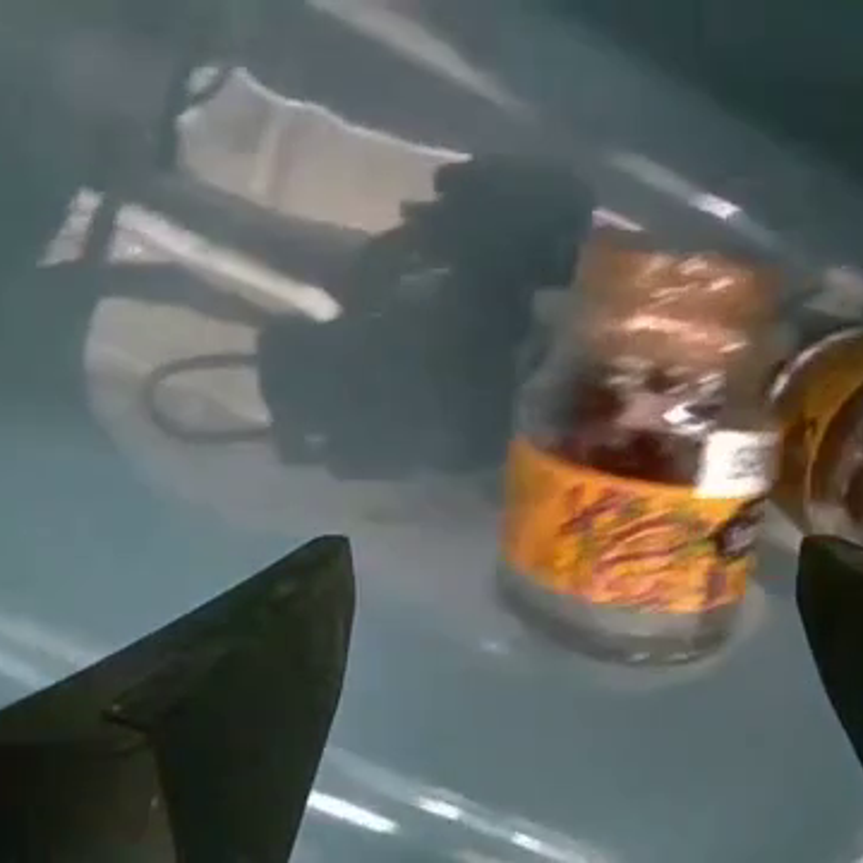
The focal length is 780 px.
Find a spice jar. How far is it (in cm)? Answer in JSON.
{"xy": [643, 463], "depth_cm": 10.7}
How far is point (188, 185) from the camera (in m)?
0.14
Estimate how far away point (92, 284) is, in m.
0.14
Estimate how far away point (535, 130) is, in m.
0.14
